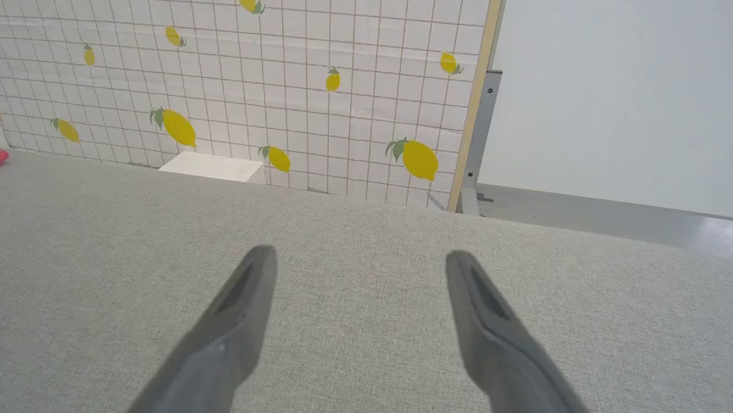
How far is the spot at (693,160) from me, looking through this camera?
Depth: 103.6 cm.

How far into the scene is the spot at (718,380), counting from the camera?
I'd estimate 28.7 cm.

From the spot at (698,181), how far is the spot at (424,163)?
I'd say 70.0 cm.

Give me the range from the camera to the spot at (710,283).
Depth: 39.3 cm.

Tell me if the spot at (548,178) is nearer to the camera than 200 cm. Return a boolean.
True

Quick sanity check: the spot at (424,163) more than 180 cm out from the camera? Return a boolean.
False

